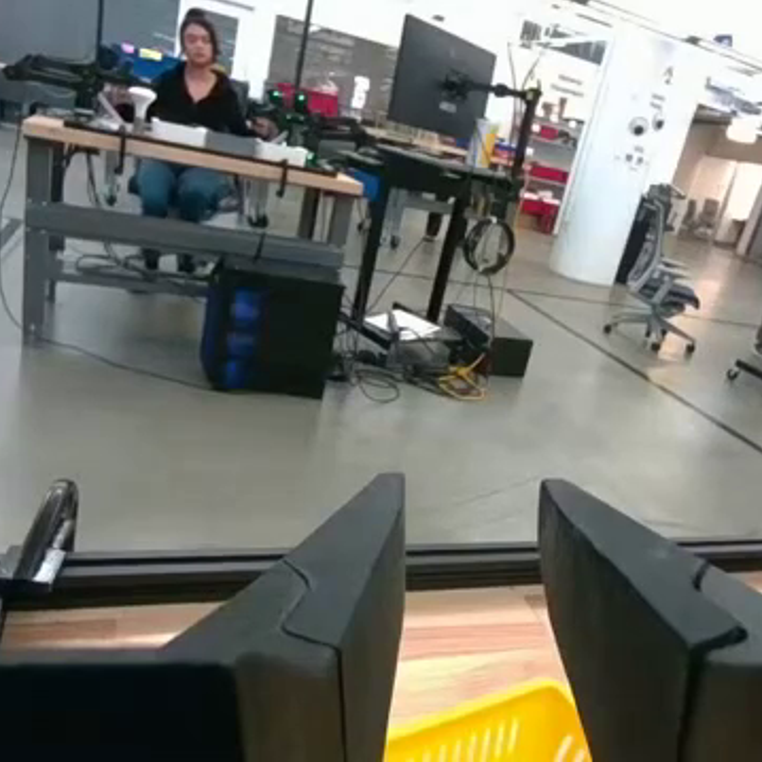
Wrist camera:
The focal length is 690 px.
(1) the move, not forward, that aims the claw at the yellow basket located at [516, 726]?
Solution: right by 3.0 cm; down by 15.4 cm
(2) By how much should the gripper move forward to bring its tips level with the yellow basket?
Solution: 10.4 cm
